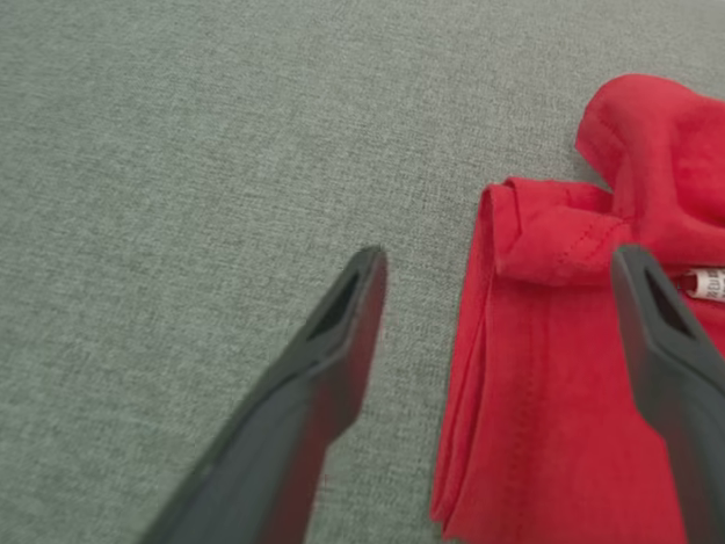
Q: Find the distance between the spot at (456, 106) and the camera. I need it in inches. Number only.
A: 8.0
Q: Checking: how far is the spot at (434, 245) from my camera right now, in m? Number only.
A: 0.166
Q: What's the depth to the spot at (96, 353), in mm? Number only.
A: 149
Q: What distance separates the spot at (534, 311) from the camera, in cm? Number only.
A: 14.8
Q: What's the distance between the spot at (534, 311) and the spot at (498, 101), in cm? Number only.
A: 9.5
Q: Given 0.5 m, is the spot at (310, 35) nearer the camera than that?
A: Yep
